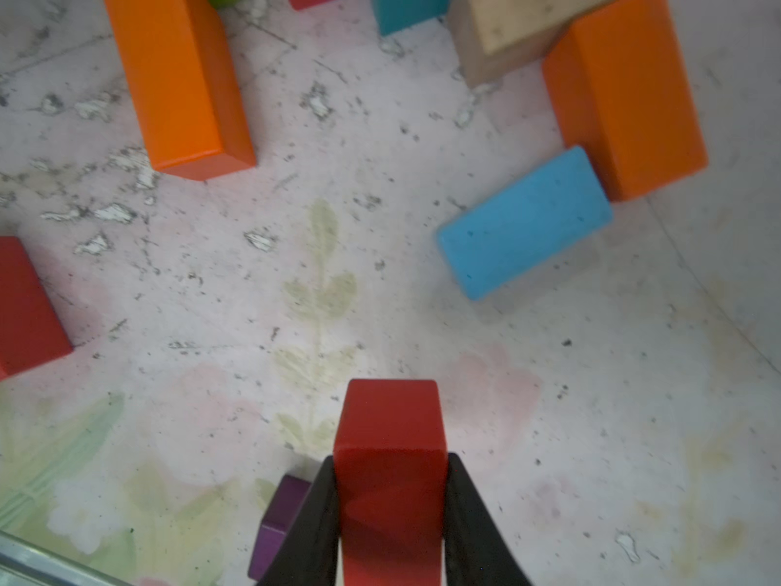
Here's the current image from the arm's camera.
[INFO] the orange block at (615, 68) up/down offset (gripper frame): 10.0cm up
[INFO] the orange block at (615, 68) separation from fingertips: 14.2cm
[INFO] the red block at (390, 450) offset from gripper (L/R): 0.1cm to the right
